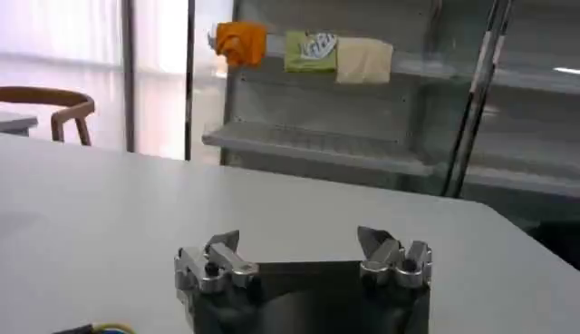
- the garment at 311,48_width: 0.179 m
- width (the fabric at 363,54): 0.191 m
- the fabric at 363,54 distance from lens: 1.067 m
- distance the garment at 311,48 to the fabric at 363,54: 0.189 m
